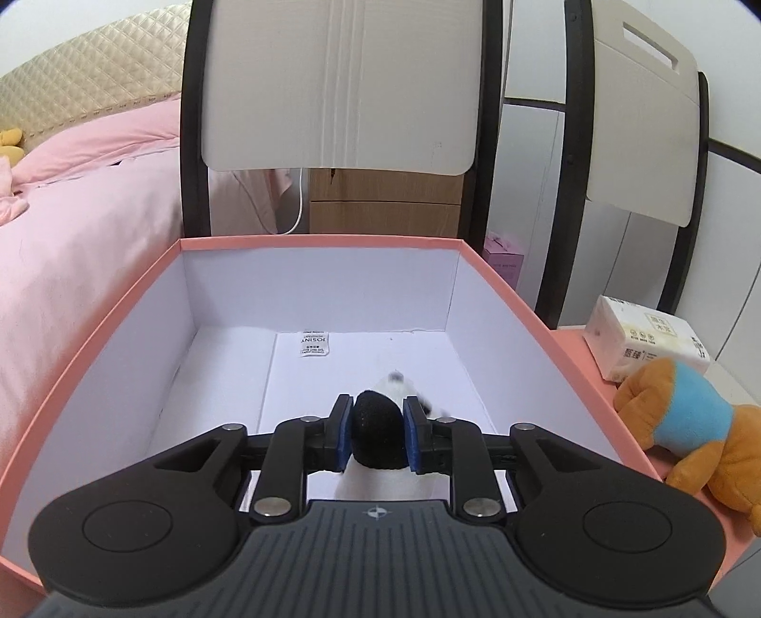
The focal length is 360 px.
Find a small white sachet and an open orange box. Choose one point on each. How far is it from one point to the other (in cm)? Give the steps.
Small white sachet: at (314, 345), depth ≈ 37.8 cm
Open orange box: at (324, 243), depth ≈ 34.8 cm
Difference in the image plane ≈ 10.5 cm
Depth difference = 37.8 - 34.8 = 3.0 cm
Total distance = √(difference in the image plane² + depth difference²) = √(10.5² + 3.0²) = 10.9 cm
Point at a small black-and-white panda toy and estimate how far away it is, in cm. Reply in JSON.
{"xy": [378, 435], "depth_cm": 12.5}
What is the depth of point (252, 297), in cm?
36.6
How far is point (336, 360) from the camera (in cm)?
36.8
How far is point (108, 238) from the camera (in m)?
0.233
